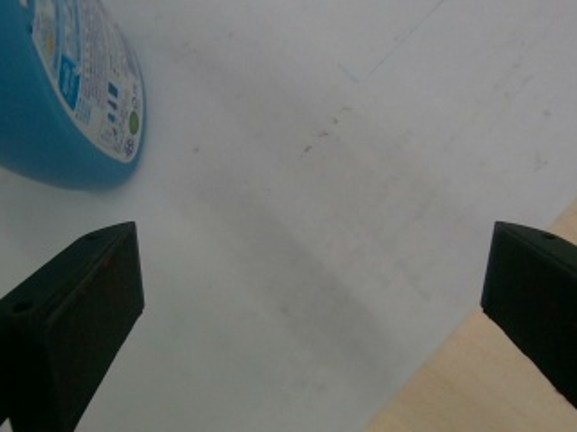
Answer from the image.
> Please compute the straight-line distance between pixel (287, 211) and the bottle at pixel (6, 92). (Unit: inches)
approximately 5.0 in
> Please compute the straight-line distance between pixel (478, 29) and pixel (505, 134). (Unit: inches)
approximately 2.3 in
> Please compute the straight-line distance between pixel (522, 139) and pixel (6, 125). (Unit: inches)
approximately 9.0 in
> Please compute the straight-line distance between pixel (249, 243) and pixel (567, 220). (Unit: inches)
approximately 6.4 in
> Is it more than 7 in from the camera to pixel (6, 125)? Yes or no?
no
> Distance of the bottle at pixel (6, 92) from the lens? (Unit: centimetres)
approximately 10.6 cm
